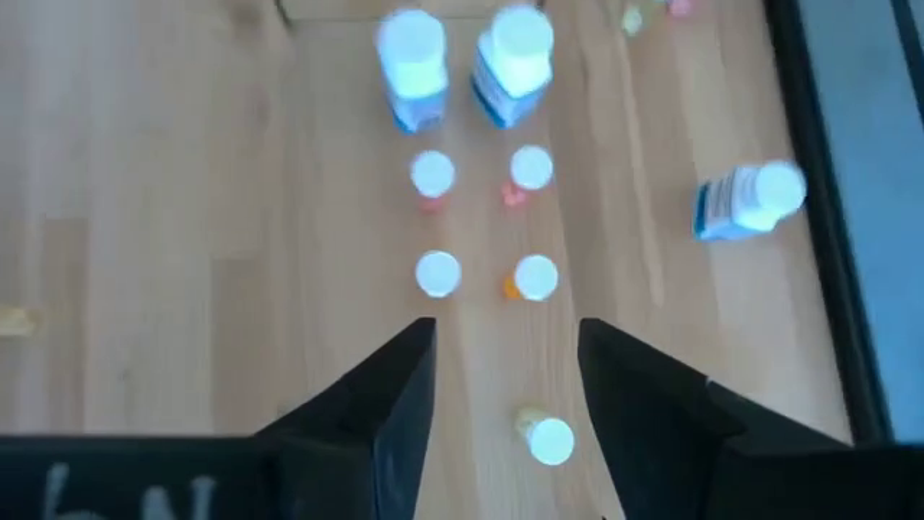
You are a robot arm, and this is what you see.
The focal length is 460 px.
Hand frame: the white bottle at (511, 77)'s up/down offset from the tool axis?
0.060 m up
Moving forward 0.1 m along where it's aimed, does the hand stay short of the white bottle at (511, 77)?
yes
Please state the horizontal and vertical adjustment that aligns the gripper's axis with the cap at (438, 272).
0.025 m left, then 0.052 m down
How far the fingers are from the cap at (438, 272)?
approximately 0.175 m
